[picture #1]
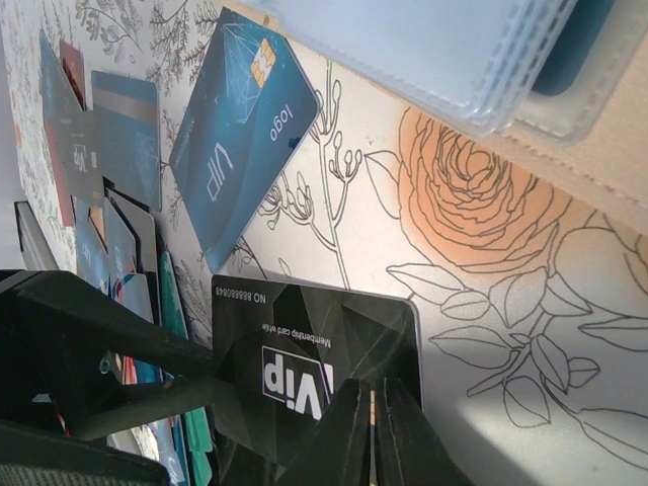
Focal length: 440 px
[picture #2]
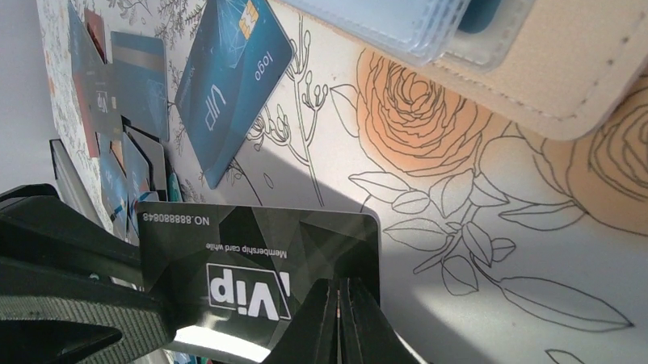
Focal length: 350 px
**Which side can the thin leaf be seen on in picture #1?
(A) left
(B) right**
B

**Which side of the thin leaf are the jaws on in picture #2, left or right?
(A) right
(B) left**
B

